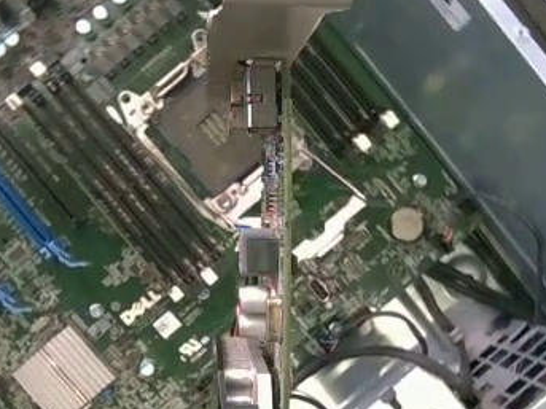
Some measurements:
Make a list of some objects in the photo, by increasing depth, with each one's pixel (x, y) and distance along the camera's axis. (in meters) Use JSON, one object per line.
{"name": "black cable", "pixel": [459, 384], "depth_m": 0.305}
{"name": "black cable", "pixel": [441, 272], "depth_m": 0.383}
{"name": "black cable", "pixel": [479, 241], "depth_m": 0.385}
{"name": "black cable", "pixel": [441, 320], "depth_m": 0.389}

